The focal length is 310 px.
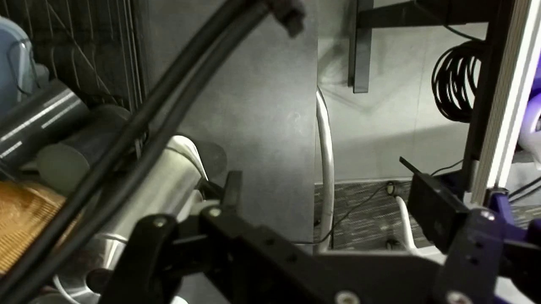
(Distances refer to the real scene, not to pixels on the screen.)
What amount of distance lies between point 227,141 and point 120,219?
234mm

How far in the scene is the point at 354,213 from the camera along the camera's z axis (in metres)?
1.596

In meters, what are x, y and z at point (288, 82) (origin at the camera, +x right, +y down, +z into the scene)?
(0.029, -0.114, 0.508)

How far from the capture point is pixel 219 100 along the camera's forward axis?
20.35 inches

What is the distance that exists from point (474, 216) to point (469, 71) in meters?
0.576

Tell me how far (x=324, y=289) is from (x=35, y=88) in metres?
0.517

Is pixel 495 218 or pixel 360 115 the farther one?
pixel 360 115

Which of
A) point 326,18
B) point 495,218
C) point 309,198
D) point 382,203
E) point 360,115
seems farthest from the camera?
point 382,203

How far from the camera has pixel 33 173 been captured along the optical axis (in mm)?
390

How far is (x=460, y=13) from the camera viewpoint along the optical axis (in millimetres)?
625

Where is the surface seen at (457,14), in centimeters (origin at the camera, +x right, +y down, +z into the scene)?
(38.1, -28.2, 63.3)

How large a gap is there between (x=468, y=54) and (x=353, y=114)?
0.922m

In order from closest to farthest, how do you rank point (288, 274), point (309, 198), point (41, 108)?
point (288, 274) < point (41, 108) < point (309, 198)

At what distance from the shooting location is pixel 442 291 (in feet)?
0.234

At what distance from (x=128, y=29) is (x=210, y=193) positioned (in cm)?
26.6

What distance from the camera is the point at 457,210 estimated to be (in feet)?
0.411

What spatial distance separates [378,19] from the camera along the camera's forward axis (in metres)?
1.038

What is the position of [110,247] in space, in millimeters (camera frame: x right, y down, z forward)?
(-171, 102, 331)

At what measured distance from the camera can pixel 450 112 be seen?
1.981 feet

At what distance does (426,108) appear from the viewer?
4.833 feet

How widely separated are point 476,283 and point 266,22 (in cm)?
46.3

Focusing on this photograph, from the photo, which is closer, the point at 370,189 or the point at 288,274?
the point at 288,274
